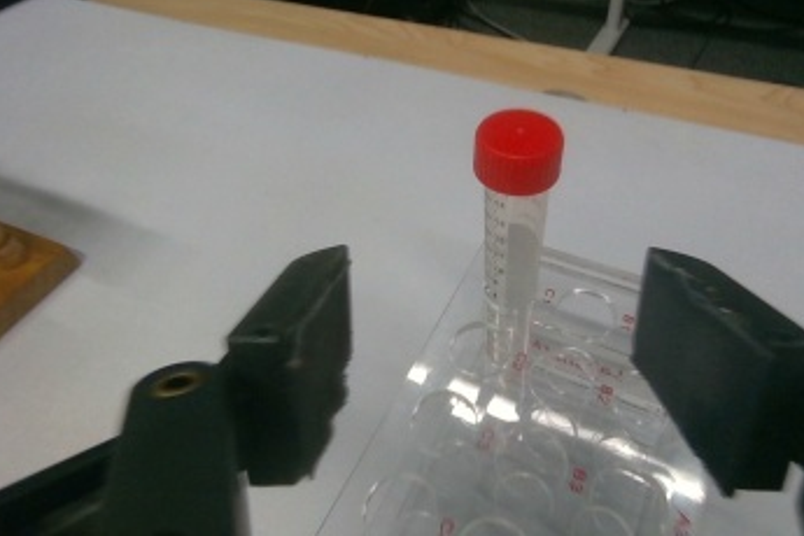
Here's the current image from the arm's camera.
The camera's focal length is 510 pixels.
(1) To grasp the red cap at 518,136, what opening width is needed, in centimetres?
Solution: 1.9
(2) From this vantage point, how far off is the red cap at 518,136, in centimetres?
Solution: 11.6
